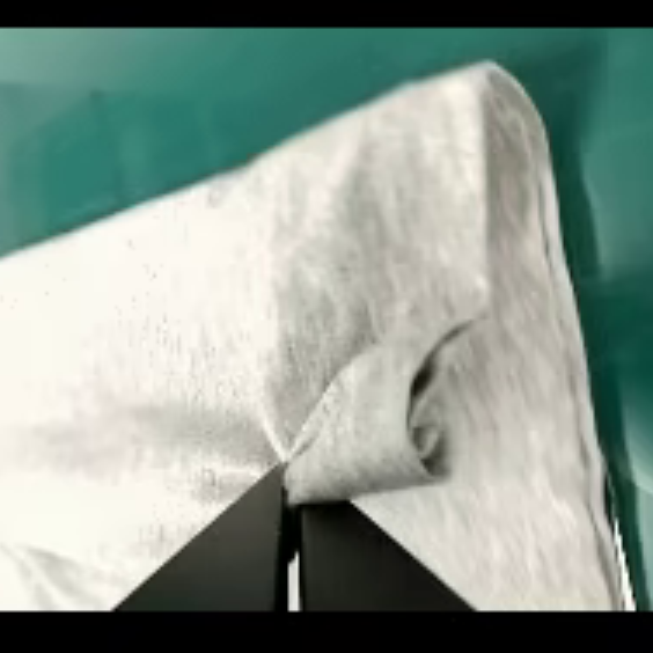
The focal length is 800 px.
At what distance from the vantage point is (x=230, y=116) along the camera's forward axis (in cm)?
23.8

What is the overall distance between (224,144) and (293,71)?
32mm

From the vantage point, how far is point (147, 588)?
108mm

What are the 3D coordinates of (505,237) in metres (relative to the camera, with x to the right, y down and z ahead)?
(0.040, -0.020, 0.187)

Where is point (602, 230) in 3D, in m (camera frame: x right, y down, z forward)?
(0.060, -0.021, 0.183)

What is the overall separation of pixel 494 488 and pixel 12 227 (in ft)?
0.71

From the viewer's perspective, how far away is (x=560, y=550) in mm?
187

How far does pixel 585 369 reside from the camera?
186 mm

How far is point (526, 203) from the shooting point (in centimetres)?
18.7

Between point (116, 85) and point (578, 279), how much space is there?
16.3 centimetres

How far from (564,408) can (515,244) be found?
3.9 cm

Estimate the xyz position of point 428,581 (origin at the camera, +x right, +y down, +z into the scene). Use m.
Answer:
(0.015, 0.037, 0.116)

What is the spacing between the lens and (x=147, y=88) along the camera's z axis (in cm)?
25.5

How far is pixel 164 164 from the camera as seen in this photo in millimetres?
255

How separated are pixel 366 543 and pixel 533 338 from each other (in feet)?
0.26

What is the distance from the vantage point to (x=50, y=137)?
286 millimetres

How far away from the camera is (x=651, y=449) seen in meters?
0.18

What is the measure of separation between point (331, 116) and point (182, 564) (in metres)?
0.14
